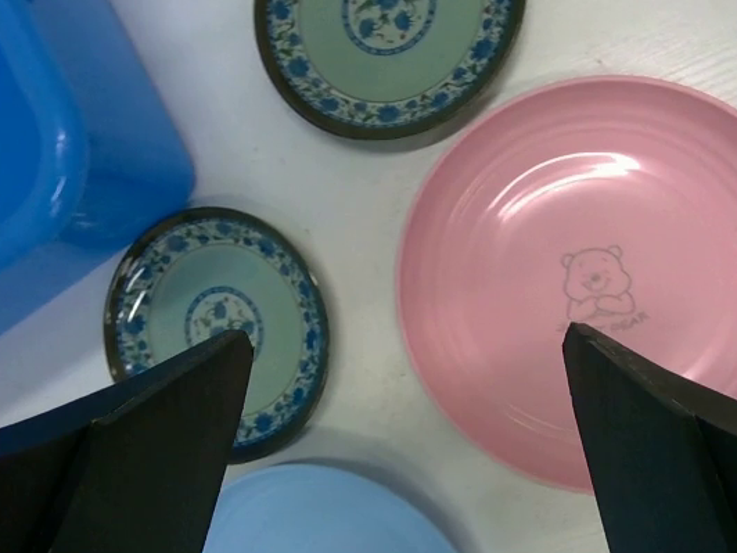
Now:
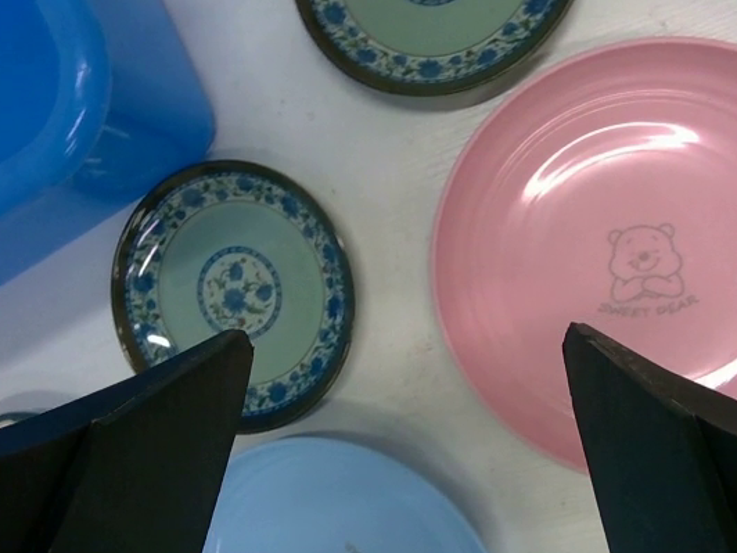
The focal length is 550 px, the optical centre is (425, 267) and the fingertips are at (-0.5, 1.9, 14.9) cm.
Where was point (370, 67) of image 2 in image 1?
[333, 114]
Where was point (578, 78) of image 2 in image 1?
[524, 115]
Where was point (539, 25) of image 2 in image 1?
[484, 69]
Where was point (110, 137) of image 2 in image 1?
[93, 193]
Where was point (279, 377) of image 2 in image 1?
[264, 408]
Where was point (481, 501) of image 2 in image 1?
[459, 520]
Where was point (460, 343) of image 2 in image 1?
[429, 367]
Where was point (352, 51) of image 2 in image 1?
[316, 101]
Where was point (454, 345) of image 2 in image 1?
[422, 370]
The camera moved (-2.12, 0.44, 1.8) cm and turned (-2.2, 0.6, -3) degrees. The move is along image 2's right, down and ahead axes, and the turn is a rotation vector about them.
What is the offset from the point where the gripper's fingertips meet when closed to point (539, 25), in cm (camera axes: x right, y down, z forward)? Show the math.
In image 1: (484, 69)
Lens distortion: small
With the camera's turn undone = (484, 69) rotated by (2.2, -0.6, 3) degrees = (490, 48)
Parallax in x = 490 - 539 = -49 px
Pixels from centre = 490 - 425 = 65 px
Depth = (focal length × move right - pixels from centre × move ahead) / parallax = (550 × (-2.12) - 65 × 1.8) / (-49) = (-1166 - 117) / (-49) = -1283 / (-49) = 26.2 cm
Right of the camera = (x - centre x) × depth / focal length = (539 - 425) × 26.2 / 550 = 5.4 cm
Down from the camera = (y - centre y) × depth / focal length = (25 - 267) × 26.2 / 550 = -11.5 cm
Offset = (right, down, depth) - fingertips = (5.4, -11.5, 26.2) - (-0.5, 1.9, 14.9) = (5.9, -13.4, 11.3) cm
Between the fingers? no
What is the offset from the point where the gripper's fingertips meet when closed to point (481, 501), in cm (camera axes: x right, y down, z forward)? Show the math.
In image 1: (459, 520)
Lens distortion: small
With the camera's turn undone = (459, 520) rotated by (2.2, -0.6, 3) degrees = (440, 496)
Parallax in x = 440 - 481 = -41 px
Pixels from centre = 440 - 425 = 15 px
Depth = (focal length × move right - pixels from centre × move ahead) / parallax = (550 × (-2.12) - 15 × 1.8) / (-41) = (-1166 - 27) / (-41) = -1193 / (-41) = 29.1 cm
Right of the camera = (x - centre x) × depth / focal length = (481 - 425) × 29.1 / 550 = 3.0 cm
Down from the camera = (y - centre y) × depth / focal length = (501 - 267) × 29.1 / 550 = 12.4 cm
Offset = (right, down, depth) - fingertips = (3.0, 12.4, 29.1) - (-0.5, 1.9, 14.9) = (3.5, 10.5, 14.2) cm
Between the fingers? no
